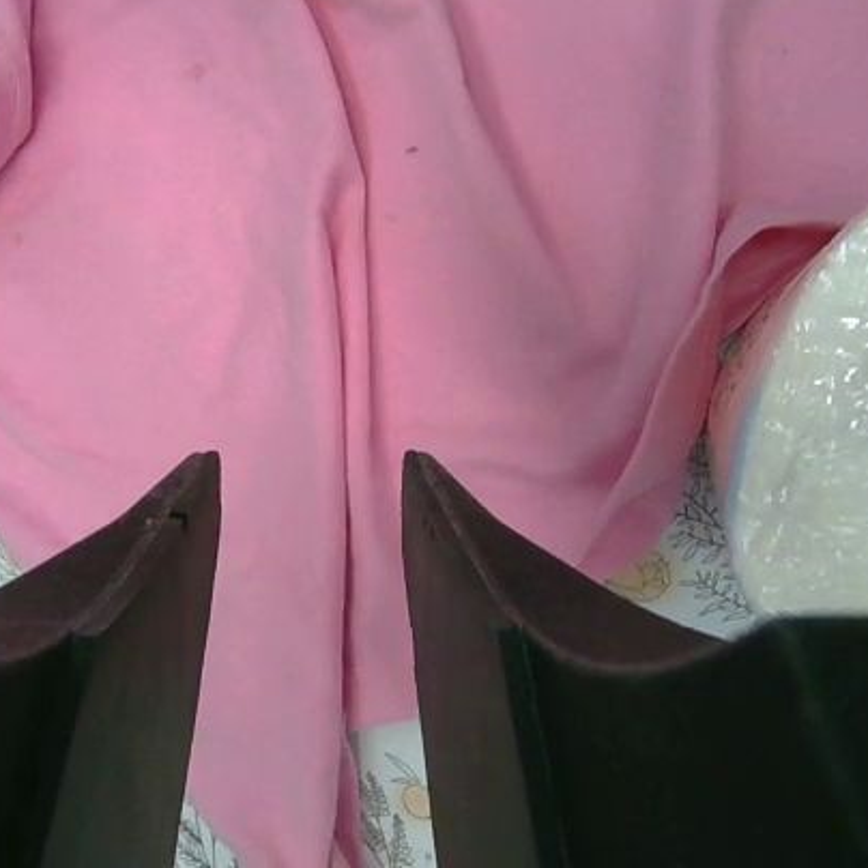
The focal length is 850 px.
**Is the right half of the image free of the plastic-wrapped white roll @ column 858, row 404?**
no

**Because of the plastic-wrapped white roll @ column 858, row 404, which side of the frame is the safe lane, left or right?**
left

